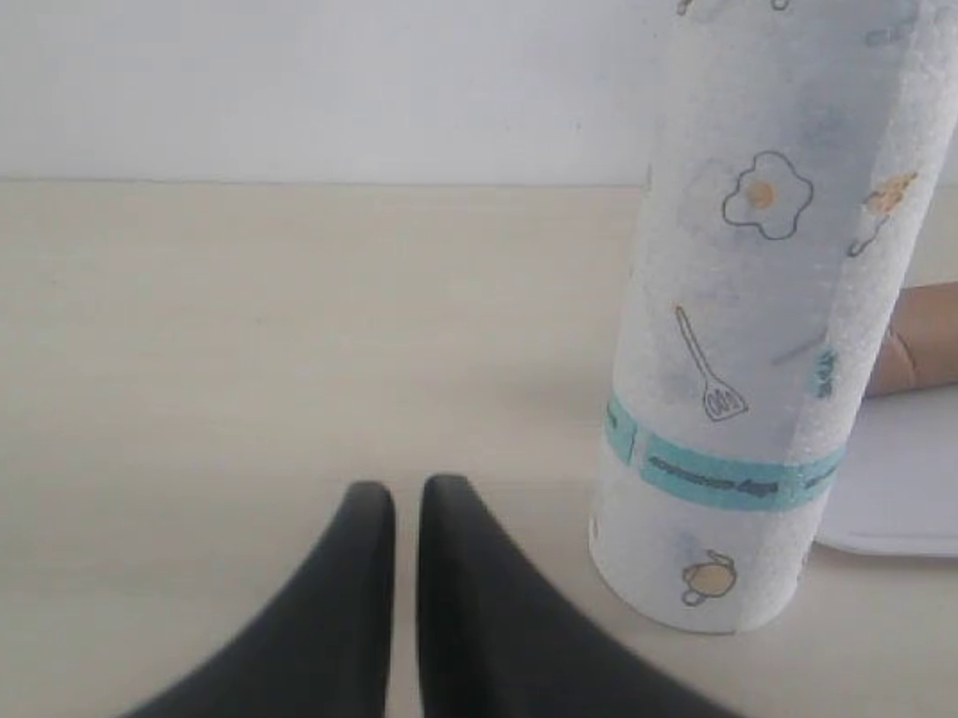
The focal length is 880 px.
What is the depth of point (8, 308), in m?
0.514
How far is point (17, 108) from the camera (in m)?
0.649
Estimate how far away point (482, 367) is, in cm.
47.1
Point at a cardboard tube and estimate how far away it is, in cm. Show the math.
Pixel: (933, 342)
Edge pixels: (918, 289), (931, 386)
Size in pixels = sqrt((931 - 918)^2 + (386 - 289)^2) = 98 px
Actual size: about 5.0 cm
Depth = focal length * actual size / size in pixels = 880 * 5.0 / 98 = 44.9 cm
